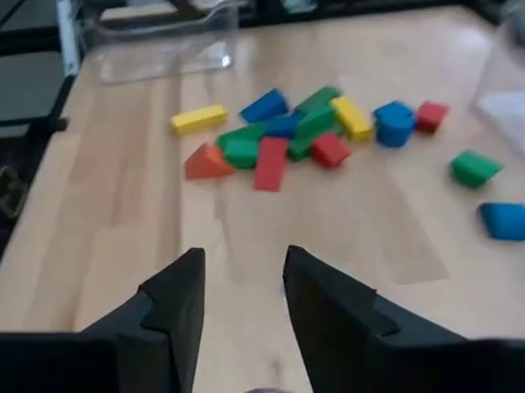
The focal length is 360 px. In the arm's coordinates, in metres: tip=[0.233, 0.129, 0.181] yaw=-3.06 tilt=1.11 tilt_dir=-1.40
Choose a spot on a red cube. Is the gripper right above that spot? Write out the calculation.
Red cube: at (433, 110)
Where the gripper would land: below the picture
Gap right in the picture ≈ 0.223 m
Gap up in the picture ≈ 0.309 m
Picture right, in the arm's axes = (cos(yaw), sin(yaw)) = (cos(-3.06), sin(-3.06)) = (-0.997, -0.082)
Picture up, in the arm's axes = (-sin(yaw), cos(yaw)) = (0.082, -0.997)
Move = gap right × picture right + gap up × picture up = 0.223 × (-0.997, -0.082) + 0.309 × (0.082, -0.997) = (-0.197, -0.326) m
New position = tip + move = (0.233, 0.129) + (-0.197, -0.326) = (0.036, -0.197) m
Distance to move = √((-0.197)² + (-0.326)²) = 0.381 m
Lined up (within 0.02 m)? 0.381 ≥ 0.02, so no
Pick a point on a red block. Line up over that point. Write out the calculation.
Red block: at (272, 145)
Where the gripper would land: below the picture
Gap right in the picture ≈ 0.024 m
Gap up in the picture ≈ 0.261 m
Picture right, in the arm's axes = (cos(yaw), sin(yaw)) = (cos(-3.06), sin(-3.06)) = (-0.997, -0.082)
Picture up, in the arm's axes = (-sin(yaw), cos(yaw)) = (0.082, -0.997)
Move = gap right × picture right + gap up × picture up = 0.024 × (-0.997, -0.082) + 0.261 × (0.082, -0.997) = (-0.003, -0.262) m
New position = tip + move = (0.233, 0.129) + (-0.003, -0.262) = (0.230, -0.133) m
Distance to move = √((-0.003)² + (-0.262)²) = 0.262 m
Lined up before the move (within 0.02 m)? 0.262 ≥ 0.02, so no
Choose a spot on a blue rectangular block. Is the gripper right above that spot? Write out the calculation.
Blue rectangular block: at (280, 126)
Where the gripper would land: below the picture
Gap right in the picture ≈ 0.038 m
Gap up in the picture ≈ 0.303 m
Picture right, in the arm's axes = (cos(yaw), sin(yaw)) = (cos(-3.06), sin(-3.06)) = (-0.997, -0.082)
Picture up, in the arm's axes = (-sin(yaw), cos(yaw)) = (0.082, -0.997)
Move = gap right × picture right + gap up × picture up = 0.038 × (-0.997, -0.082) + 0.303 × (0.082, -0.997) = (-0.013, -0.305) m
New position = tip + move = (0.233, 0.129) + (-0.013, -0.305) = (0.220, -0.176) m
Distance to move = √((-0.013)² + (-0.305)²) = 0.305 m
Lined up (within 0.02 m)? 0.305 ≥ 0.02, so no
